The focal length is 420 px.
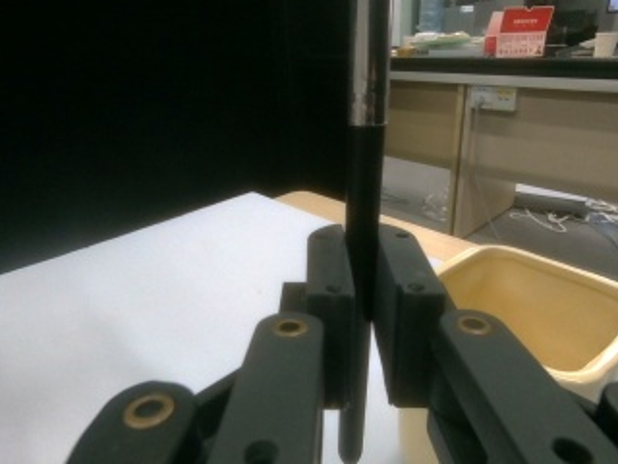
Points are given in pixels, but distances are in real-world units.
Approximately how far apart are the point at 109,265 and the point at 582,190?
1.444 m

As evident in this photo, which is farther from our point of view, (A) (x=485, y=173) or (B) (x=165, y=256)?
(A) (x=485, y=173)

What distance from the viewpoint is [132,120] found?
3.054 feet

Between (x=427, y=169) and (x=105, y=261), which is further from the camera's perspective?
(x=427, y=169)

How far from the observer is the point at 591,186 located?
1.329 meters

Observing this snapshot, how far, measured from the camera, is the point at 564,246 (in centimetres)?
166.0

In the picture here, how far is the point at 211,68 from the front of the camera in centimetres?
107.5

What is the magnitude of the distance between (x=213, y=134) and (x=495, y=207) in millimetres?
1277

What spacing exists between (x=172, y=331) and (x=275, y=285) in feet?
0.335

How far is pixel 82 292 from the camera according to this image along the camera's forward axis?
41.5cm

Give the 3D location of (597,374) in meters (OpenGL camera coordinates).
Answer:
(0.097, -0.048, -0.138)

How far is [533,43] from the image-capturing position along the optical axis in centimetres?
148.9

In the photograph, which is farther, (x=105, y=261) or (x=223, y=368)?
(x=105, y=261)

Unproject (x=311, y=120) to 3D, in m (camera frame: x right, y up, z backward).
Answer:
(0.010, 0.353, -1.337)

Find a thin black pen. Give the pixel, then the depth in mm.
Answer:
(362,194), 76 mm

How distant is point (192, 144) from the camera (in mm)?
1060

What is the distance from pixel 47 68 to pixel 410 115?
1.249 metres

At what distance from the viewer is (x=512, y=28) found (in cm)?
152.4
